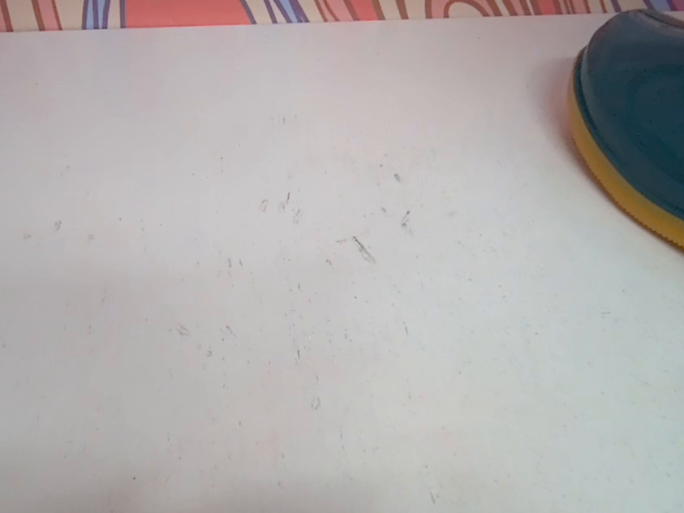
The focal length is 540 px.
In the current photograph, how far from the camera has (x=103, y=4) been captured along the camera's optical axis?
1.284 feet

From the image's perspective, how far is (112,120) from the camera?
0.294 meters

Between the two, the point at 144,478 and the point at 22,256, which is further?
the point at 22,256

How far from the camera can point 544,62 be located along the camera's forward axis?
0.376m

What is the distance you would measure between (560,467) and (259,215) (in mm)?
156

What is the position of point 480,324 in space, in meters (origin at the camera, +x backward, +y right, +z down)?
(-0.223, 0.054, 0.026)

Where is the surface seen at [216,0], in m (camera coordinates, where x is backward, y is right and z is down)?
(-0.405, -0.093, -0.171)

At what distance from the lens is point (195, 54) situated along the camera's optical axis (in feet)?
1.148

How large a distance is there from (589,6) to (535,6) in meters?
0.045

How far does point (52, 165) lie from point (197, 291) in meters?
0.112

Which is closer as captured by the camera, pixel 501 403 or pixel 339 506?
pixel 339 506

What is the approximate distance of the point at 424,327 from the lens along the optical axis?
21.9 cm

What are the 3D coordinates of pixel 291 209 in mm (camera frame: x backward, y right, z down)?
(-259, -25, -19)

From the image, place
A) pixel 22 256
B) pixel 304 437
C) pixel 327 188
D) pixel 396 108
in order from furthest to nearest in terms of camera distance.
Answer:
pixel 396 108 > pixel 327 188 > pixel 22 256 > pixel 304 437

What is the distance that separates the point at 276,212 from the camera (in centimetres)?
25.7

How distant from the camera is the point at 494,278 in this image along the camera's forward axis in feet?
0.793

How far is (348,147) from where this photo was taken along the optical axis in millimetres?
296

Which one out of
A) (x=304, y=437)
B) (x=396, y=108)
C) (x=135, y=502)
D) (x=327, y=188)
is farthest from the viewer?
(x=396, y=108)

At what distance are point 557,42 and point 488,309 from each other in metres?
0.240

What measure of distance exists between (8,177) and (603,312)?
0.276m

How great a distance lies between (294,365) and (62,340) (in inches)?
3.50

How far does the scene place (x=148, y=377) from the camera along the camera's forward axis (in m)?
0.190

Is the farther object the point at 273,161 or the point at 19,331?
the point at 273,161
